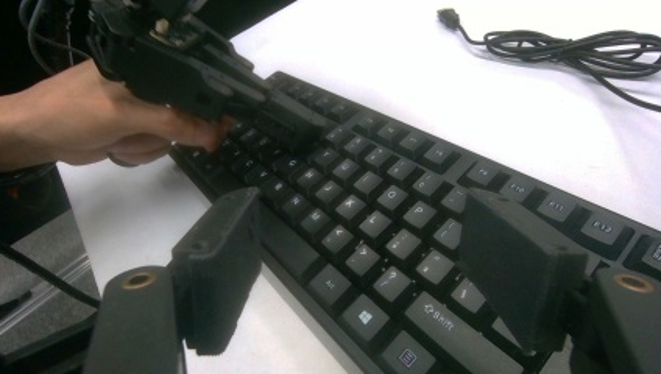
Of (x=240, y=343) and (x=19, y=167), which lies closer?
(x=240, y=343)

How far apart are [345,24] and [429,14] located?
3.75 inches

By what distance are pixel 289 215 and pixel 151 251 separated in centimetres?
11.0

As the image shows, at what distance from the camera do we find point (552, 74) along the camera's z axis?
25.3 centimetres

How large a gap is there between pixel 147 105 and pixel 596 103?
0.940ft

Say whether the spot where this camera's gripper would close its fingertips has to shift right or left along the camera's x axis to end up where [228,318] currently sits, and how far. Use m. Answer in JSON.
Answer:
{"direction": "left", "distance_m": 0.031}

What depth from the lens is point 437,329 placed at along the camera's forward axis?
138 mm

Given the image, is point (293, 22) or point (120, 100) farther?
point (293, 22)

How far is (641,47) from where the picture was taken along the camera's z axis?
228mm

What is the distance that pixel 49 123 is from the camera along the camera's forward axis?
7.88 inches

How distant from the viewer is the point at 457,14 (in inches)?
12.90

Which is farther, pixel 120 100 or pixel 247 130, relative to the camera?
pixel 247 130

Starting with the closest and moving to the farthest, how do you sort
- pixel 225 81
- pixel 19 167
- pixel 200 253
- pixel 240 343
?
pixel 200 253 → pixel 240 343 → pixel 225 81 → pixel 19 167

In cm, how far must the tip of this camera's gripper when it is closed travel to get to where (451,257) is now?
7.1

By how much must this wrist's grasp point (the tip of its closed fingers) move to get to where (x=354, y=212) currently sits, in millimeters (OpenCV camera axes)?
(5, 5, 72)

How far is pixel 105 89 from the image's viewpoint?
0.646 ft

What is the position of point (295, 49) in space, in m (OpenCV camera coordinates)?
(-0.038, -0.158, 0.383)

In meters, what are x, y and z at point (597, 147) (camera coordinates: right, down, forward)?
(0.161, -0.024, 0.201)

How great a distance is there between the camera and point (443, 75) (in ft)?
0.930

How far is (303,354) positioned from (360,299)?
0.042 m

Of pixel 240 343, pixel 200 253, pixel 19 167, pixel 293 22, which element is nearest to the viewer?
pixel 200 253

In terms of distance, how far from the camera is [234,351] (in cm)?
17.3

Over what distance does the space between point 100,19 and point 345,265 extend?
0.179 meters

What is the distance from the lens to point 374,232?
0.568 ft

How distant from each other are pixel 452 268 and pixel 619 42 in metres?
0.215

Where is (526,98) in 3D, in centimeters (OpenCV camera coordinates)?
(14.2, -6.4, 24.2)

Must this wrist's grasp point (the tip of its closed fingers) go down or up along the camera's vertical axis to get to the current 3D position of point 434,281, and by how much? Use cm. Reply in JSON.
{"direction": "down", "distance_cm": 3.3}
